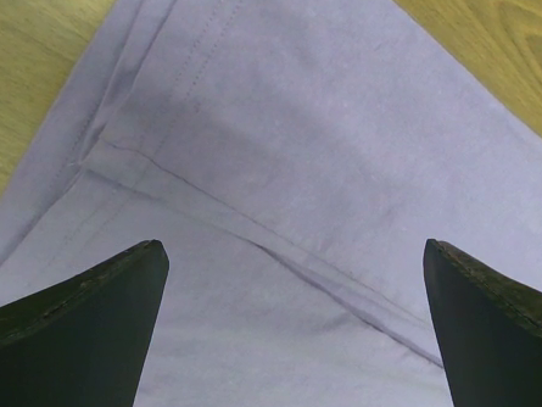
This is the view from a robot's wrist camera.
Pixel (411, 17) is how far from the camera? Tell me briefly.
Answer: Depth: 20.3 cm.
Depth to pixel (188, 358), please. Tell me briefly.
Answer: 22.4 cm.
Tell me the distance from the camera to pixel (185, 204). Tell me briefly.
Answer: Looks like 20.4 cm.
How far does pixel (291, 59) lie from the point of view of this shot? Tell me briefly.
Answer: 19.7 cm or so.
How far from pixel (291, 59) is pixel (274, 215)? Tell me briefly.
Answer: Roughly 6.8 cm.
